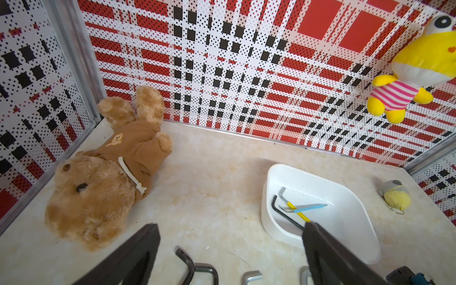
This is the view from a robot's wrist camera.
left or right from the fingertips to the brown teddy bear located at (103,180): left
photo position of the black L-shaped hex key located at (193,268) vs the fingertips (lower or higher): lower
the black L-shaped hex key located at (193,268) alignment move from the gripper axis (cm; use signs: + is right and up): (-6.2, -22.2)
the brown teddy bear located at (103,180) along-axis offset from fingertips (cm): 13.4
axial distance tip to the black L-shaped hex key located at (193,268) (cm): 9.1
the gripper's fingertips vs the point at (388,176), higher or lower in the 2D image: lower
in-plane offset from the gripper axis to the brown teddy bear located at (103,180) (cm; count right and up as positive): (-19.7, -7.7)
